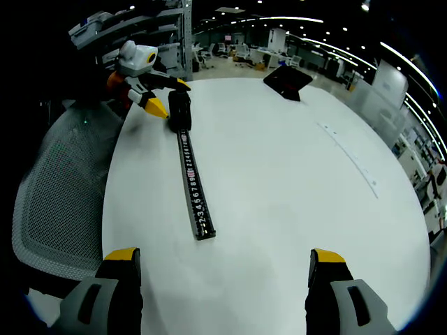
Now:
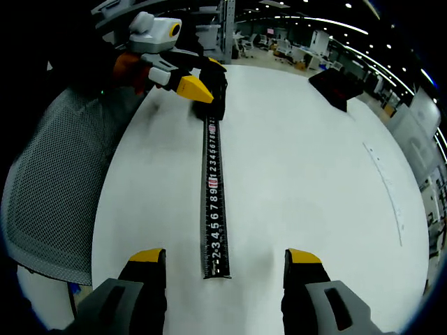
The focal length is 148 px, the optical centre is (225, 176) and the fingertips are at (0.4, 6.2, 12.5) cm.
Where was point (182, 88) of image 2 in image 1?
[148, 108]
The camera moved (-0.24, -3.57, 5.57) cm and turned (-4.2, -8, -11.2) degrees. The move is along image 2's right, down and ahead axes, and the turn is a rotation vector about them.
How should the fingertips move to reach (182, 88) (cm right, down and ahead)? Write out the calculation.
In image 1: (148, 108)
Lens distortion: too large to triangulate
Depth ≈ 15.0 cm
Right of the camera ≈ -5.1 cm
Down from the camera ≈ -10.6 cm
Offset = (right, down, depth) - fingertips = (-5.1, -10.6, 15.0) - (0.4, 6.2, 12.5) = (-5.5, -16.8, 2.5) cm
Would closing now pinch that exact spot? no
